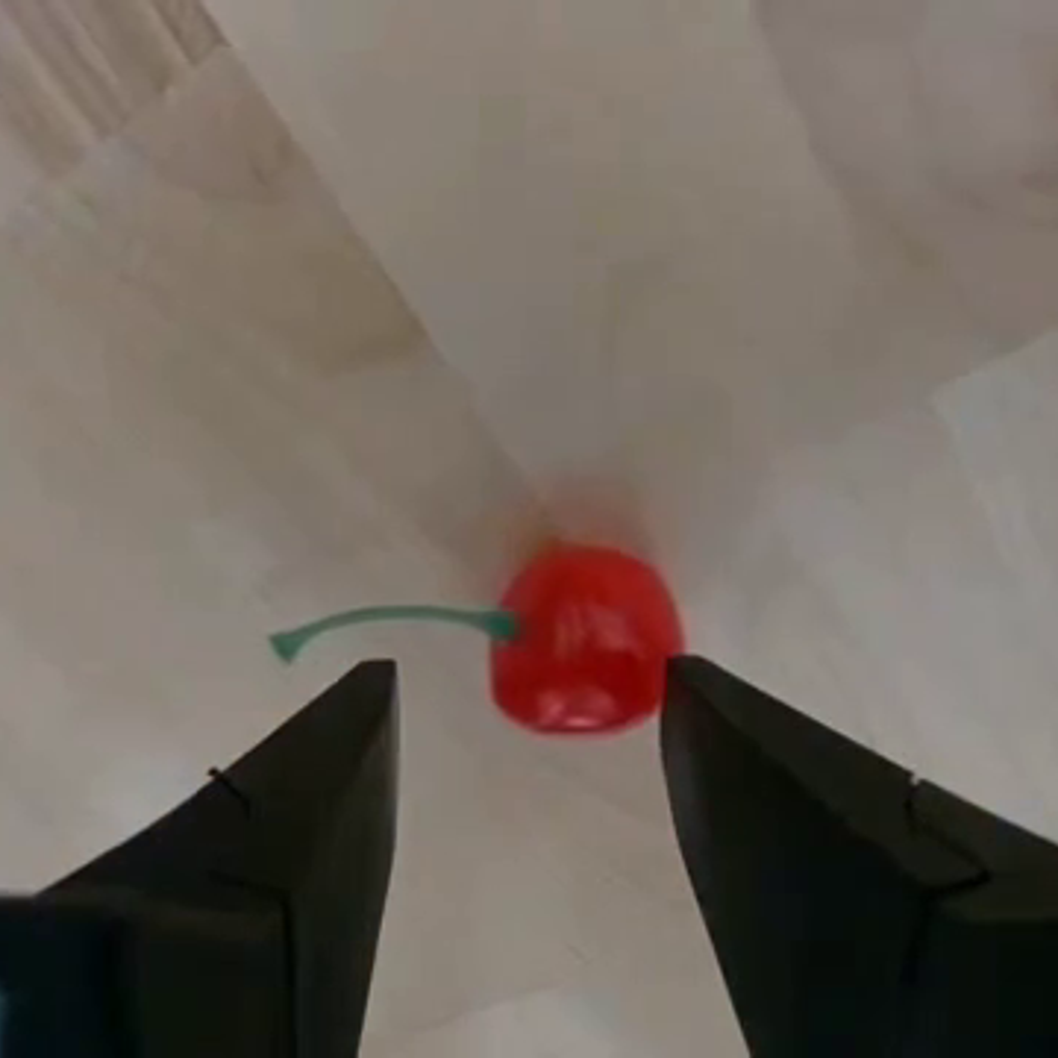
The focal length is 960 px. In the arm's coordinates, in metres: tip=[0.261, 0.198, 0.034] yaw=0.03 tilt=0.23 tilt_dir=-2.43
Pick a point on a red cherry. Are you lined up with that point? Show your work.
Red cherry: pixel (580, 639)
Going straight down, the gripper lands at: (550, 594)
Offset right in the picture ≈ 0.004 m
Offset up in the picture ≈ -0.004 m
Picture right, in the arm's axes = (cos(yaw), sin(yaw)) = (cos(0.03), sin(0.03)) = (1.000, 0.030)
Picture up, in the arm's axes = (-sin(yaw), cos(yaw)) = (-0.030, 1.000)
Move = offset right * picture right + offset up * picture up = 0.004 * (1.000, 0.030) + (-0.004) * (-0.030, 1.000) = (0.004, -0.004) m
Target = tip + move = (0.261, 0.198) + (0.004, -0.004) = (0.265, 0.194) m
Length of the move = sqrt(0.004^2 + (-0.004)^2) = 0.006 m
Lined up (within 0.02 m)? 0.006 < 0.02, so yes
